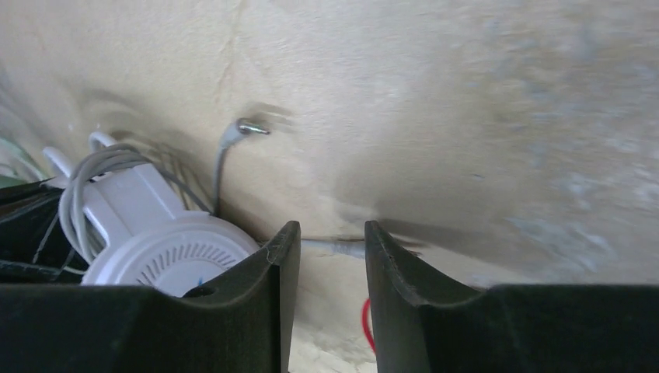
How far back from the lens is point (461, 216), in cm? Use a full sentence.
The z-distance from the camera to point (461, 216) is 12.7 cm.

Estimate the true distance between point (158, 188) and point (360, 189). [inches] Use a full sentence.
The 3D distance between point (158, 188) and point (360, 189) comes to 4.7 in.

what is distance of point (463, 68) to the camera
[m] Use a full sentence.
Point (463, 68) is at a depth of 0.097 m.

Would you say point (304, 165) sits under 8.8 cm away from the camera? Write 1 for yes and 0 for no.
0

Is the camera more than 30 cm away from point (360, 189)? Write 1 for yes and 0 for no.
0

